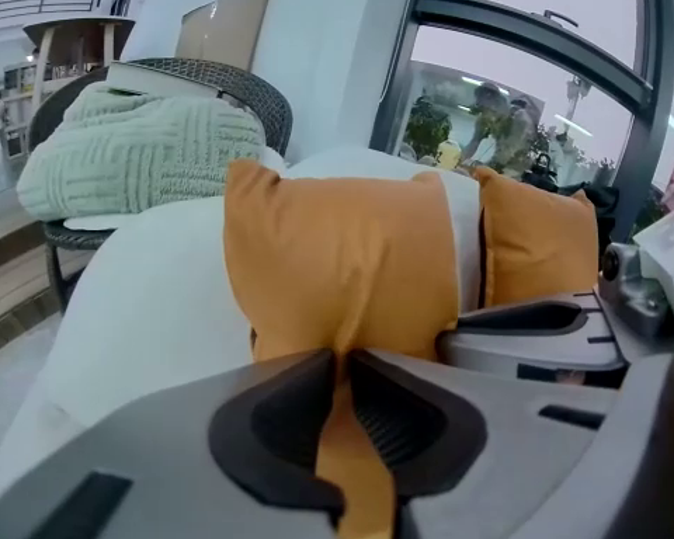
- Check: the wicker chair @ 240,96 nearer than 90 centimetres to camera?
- Yes
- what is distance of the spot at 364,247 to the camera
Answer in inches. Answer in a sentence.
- In this image, the depth of the spot at 364,247 is roughly 4.7 inches.
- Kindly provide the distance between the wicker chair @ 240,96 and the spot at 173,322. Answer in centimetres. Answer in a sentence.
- The real-world distance between the wicker chair @ 240,96 and the spot at 173,322 is approximately 57.3 centimetres.
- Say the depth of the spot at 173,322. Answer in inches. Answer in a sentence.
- From where the picture was taken, the spot at 173,322 is about 5.6 inches away.
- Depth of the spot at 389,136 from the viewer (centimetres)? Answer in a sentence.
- From where the picture was taken, the spot at 389,136 is about 69.0 centimetres away.
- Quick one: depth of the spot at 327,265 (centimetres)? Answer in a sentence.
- From the viewpoint of this photo, the spot at 327,265 is 11.8 centimetres away.
